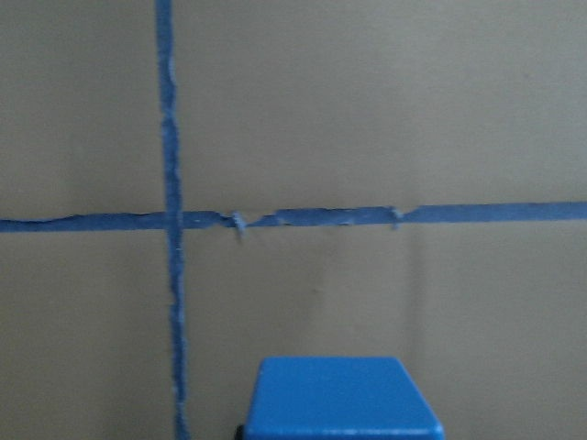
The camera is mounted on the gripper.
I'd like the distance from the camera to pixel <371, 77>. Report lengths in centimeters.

Approximately 23 centimeters.

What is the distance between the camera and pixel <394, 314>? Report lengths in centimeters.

Approximately 23 centimeters.

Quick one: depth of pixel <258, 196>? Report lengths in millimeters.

Approximately 234 millimeters.

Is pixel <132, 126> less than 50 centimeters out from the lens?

Yep.

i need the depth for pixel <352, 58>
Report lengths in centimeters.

Approximately 23 centimeters.

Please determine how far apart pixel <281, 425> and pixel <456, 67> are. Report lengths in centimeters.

Approximately 20 centimeters.

